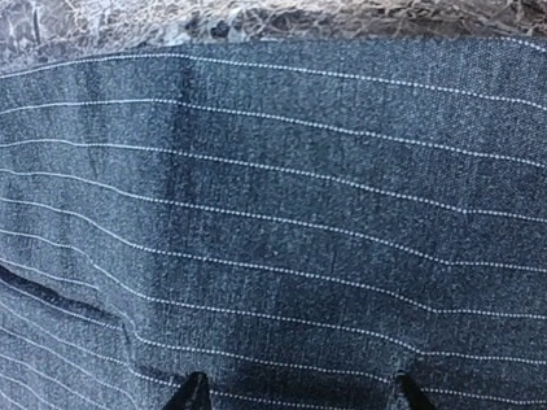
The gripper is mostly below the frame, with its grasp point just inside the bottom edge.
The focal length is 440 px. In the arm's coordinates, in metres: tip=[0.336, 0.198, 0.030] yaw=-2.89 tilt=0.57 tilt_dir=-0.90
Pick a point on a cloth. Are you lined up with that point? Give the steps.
Cloth: at (298, 223)
Where the gripper would land: (309, 374)
Offset right in the image: about -0.002 m
Offset up in the image: about 0.039 m
Image right, in the arm's axes = (cos(yaw), sin(yaw)) = (cos(-2.89), sin(-2.89)) = (-0.969, -0.249)
Image up, in the arm's axes = (-sin(yaw), cos(yaw)) = (0.249, -0.969)
Move = offset right * image right + offset up * image up = -0.002 * (-0.969, -0.249) + 0.039 * (0.249, -0.969) = (0.012, -0.037) m
Goal = tip + move = (0.336, 0.198) + (0.012, -0.037) = (0.348, 0.161) m
Length of the move = sqrt(0.012^2 + (-0.037)^2) = 0.039 m
Lined up (within 0.02 m)? 0.039 >= 0.02, so no
